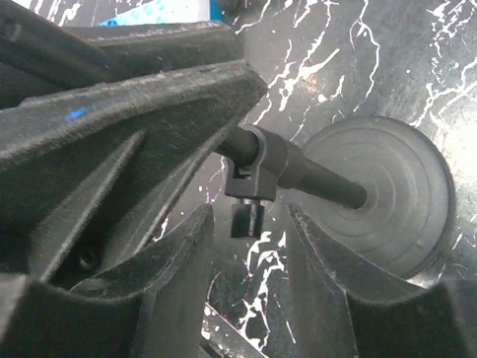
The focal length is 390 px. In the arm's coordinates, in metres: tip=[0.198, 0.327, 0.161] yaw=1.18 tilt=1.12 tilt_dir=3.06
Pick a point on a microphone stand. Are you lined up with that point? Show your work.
Microphone stand: at (384, 190)
Where the gripper would land if it went straight down: (247, 216)
Gap right in the image ≈ 0.023 m
Gap up in the image ≈ 0.020 m
Image right, in the arm's axes = (cos(yaw), sin(yaw)) = (cos(1.18), sin(1.18)) = (0.381, 0.925)
Image up, in the arm's axes = (-sin(yaw), cos(yaw)) = (-0.925, 0.381)
Move = gap right × image right + gap up × image up = 0.023 × (0.381, 0.925) + 0.020 × (-0.925, 0.381) = (-0.010, 0.029) m
New position = tip + move = (0.198, 0.327) + (-0.010, 0.029) = (0.188, 0.356) m
Distance to move = √((-0.010)² + 0.029²) = 0.031 m
Lined up (within 0.02 m)? 0.031 ≥ 0.02, so no
